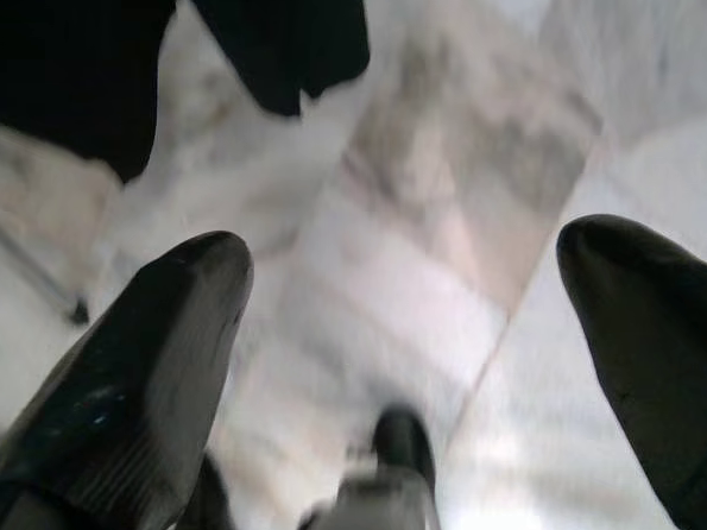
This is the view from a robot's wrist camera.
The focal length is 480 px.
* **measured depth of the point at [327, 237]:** 67.6 centimeters
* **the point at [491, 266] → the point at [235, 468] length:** 43.7 centimeters
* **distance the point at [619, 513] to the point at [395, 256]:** 42.0 centimeters
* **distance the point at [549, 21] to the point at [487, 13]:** 8.8 centimeters
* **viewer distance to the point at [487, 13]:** 70.0 centimeters
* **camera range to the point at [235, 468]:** 64.6 centimeters
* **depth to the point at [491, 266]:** 64.6 centimeters
